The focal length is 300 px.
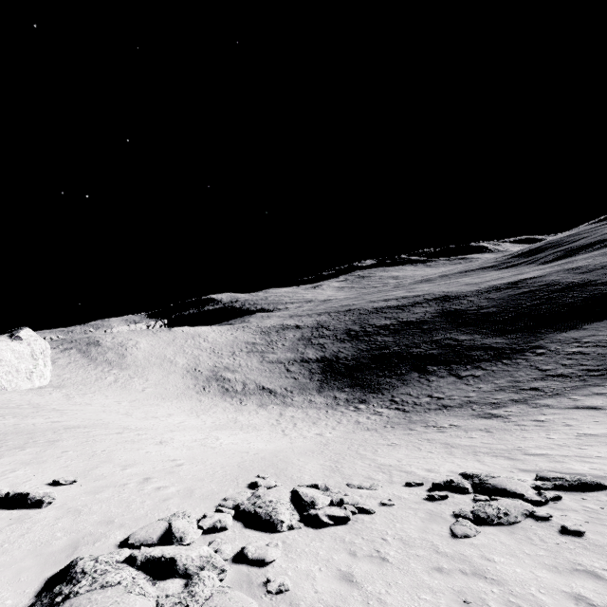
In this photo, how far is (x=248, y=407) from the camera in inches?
1683

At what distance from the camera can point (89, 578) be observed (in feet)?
17.5

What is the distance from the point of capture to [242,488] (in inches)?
459

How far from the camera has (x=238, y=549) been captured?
285 inches

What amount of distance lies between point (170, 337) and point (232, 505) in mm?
70926

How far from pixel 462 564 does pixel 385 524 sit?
8.33 ft

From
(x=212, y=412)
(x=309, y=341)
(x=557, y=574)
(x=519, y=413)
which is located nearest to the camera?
(x=557, y=574)

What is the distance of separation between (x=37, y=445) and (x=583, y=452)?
2543cm

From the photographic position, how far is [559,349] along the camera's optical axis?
35.8 metres

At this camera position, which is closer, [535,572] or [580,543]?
[535,572]

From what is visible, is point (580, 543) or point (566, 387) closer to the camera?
point (580, 543)

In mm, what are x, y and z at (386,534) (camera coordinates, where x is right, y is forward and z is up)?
(2237, 8180, -6224)

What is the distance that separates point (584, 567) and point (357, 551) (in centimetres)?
466

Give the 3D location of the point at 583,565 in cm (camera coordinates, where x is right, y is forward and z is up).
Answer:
(585, 633, -547)

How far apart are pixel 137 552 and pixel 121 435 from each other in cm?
1395

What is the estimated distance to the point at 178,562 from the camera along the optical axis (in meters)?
5.80

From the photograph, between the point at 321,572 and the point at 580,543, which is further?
the point at 580,543

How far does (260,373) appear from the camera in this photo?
56500 millimetres

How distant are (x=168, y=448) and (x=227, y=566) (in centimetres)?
1238

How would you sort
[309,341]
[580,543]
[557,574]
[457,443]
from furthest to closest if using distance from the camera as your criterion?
[309,341] → [457,443] → [580,543] → [557,574]

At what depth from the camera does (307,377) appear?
5397cm

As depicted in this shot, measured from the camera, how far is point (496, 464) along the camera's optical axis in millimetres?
14508

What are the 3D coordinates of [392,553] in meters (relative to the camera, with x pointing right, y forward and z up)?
(2.10, 7.20, -5.92)
